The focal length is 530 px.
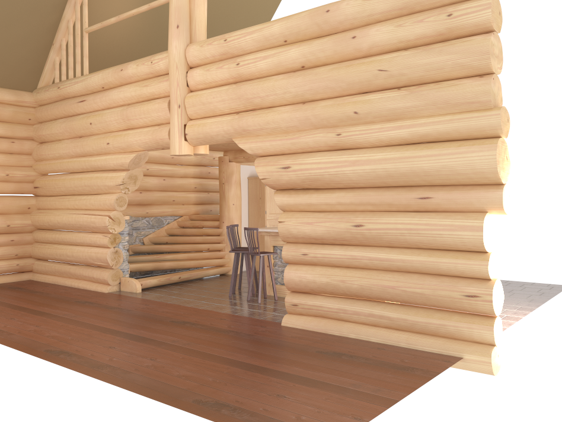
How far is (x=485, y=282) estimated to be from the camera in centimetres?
593

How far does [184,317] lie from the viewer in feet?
26.7

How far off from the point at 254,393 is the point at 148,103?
632 centimetres

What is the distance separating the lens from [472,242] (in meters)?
5.93

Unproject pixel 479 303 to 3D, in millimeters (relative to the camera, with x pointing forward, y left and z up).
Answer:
(5885, -2212, -1029)

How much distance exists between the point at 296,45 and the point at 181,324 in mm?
4354

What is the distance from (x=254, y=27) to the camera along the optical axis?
8.03 m

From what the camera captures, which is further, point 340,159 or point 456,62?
point 340,159

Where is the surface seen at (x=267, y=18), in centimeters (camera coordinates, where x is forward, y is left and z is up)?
(1544, 39, 566)

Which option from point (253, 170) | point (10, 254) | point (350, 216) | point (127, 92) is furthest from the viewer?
point (253, 170)

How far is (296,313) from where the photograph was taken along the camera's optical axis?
7.56 m

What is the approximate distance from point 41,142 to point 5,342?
6.74m

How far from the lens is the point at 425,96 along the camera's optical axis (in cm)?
625

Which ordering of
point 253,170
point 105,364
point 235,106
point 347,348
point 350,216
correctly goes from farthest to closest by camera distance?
1. point 253,170
2. point 235,106
3. point 350,216
4. point 347,348
5. point 105,364

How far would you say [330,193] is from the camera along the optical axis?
23.8 feet

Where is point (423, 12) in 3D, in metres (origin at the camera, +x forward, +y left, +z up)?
(6.39, -1.73, 2.41)

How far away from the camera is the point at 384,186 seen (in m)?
6.74

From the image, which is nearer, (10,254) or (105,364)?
(105,364)

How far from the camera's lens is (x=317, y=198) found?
7.36 meters

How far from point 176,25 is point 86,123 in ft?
10.5

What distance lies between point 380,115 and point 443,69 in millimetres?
931

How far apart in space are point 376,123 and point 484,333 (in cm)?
282

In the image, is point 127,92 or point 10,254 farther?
point 10,254
